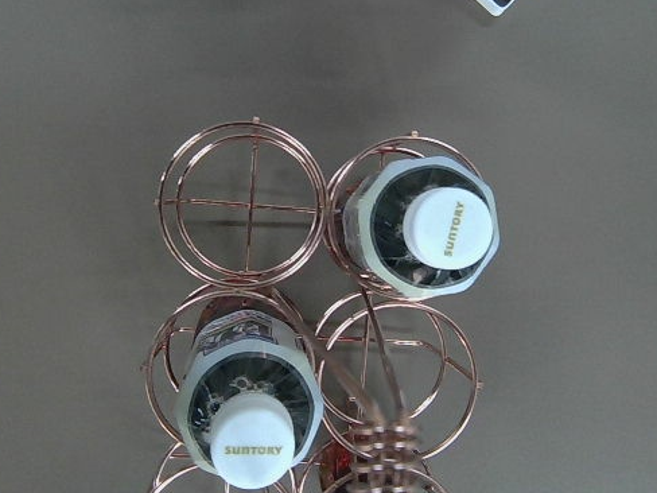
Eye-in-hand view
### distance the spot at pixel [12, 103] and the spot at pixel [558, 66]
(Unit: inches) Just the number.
15.2

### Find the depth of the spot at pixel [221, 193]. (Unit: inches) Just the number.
17.3

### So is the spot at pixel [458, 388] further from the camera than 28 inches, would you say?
No.

